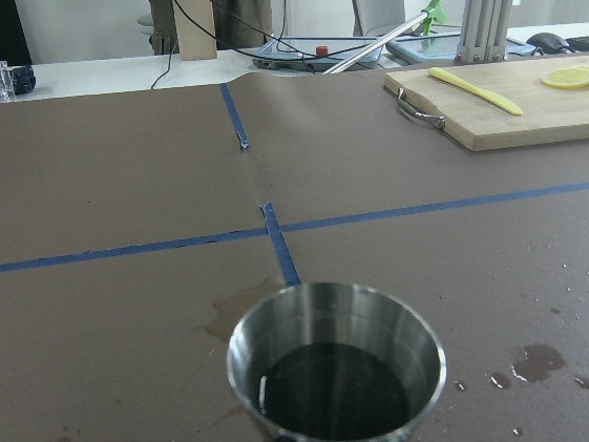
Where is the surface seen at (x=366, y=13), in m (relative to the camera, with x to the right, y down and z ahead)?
(0.296, -0.852, 1.996)

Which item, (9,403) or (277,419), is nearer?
(277,419)

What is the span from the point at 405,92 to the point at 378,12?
163.7 centimetres

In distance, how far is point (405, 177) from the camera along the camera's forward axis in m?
0.435

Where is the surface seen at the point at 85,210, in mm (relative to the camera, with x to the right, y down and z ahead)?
(-172, -9, 400)

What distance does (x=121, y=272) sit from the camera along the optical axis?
12.92 inches

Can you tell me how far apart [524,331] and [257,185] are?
0.794 feet

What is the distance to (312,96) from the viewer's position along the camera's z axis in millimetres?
640

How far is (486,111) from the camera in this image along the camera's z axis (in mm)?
523

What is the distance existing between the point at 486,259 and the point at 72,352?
0.263 m

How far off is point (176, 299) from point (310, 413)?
0.154 meters

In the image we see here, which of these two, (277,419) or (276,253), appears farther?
(276,253)

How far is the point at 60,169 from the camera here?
0.468 m

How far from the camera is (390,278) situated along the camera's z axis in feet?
1.034

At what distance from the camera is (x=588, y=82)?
58.0cm

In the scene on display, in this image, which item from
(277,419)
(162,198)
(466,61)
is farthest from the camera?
(466,61)

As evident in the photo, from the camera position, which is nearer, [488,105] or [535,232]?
[535,232]

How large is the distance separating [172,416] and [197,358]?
36 millimetres

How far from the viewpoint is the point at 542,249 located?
0.339 meters

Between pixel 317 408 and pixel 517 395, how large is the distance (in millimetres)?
121

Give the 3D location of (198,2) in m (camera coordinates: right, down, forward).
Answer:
(-0.231, -0.529, 1.173)

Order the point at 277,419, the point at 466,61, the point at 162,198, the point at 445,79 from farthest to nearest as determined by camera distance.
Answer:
the point at 466,61
the point at 445,79
the point at 162,198
the point at 277,419

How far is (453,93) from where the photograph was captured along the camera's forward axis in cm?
57.7
